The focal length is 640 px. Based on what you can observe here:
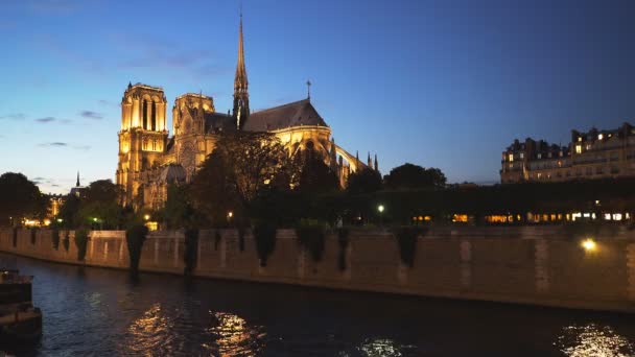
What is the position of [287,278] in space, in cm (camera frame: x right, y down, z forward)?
(-183, 614, 3922)

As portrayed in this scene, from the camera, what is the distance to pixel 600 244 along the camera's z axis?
88.0 feet

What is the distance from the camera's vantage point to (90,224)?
75188 mm

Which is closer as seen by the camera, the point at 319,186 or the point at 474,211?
the point at 474,211

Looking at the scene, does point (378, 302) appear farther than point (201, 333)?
Yes

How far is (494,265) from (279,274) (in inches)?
581

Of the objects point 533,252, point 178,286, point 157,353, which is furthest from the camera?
point 178,286

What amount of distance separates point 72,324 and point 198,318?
17.8 ft

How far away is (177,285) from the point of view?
42000mm

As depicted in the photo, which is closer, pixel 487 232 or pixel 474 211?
pixel 487 232

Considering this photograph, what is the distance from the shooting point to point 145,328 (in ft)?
86.7

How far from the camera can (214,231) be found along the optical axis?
45.9 m

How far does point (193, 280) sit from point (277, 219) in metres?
7.31

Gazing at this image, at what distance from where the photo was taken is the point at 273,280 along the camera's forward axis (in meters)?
40.1

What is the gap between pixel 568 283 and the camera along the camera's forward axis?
2738 centimetres

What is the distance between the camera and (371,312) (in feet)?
94.1

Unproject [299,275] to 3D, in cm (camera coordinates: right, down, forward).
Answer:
(-110, 584, 3850)

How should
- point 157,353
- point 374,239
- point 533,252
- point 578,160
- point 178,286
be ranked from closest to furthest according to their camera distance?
point 157,353
point 533,252
point 374,239
point 178,286
point 578,160

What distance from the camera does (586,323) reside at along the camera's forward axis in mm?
24641

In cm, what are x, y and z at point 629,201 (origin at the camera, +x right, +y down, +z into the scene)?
(1798, 136, 3675)

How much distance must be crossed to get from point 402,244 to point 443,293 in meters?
3.34

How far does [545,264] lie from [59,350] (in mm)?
20122

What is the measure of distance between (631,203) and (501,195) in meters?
7.47
